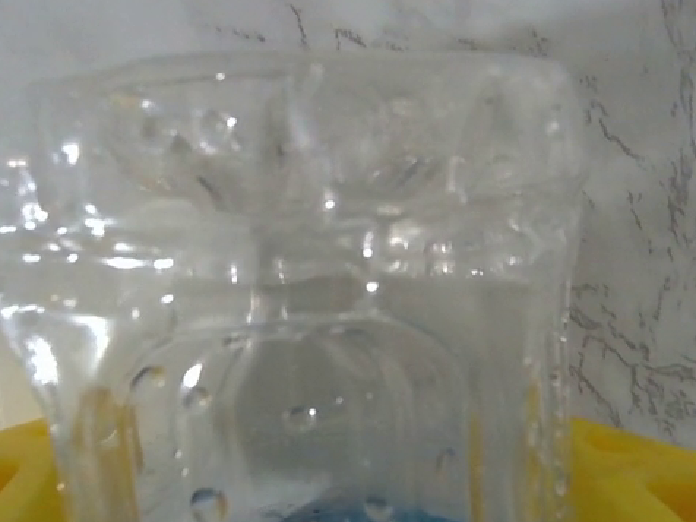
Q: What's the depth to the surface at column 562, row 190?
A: roughly 11.2 cm
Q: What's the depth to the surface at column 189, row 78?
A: roughly 9.0 cm
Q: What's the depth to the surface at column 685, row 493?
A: roughly 7.2 cm
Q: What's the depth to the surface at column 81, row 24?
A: roughly 8.6 cm
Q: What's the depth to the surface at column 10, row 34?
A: roughly 8.4 cm
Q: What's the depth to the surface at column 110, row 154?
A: roughly 8.7 cm
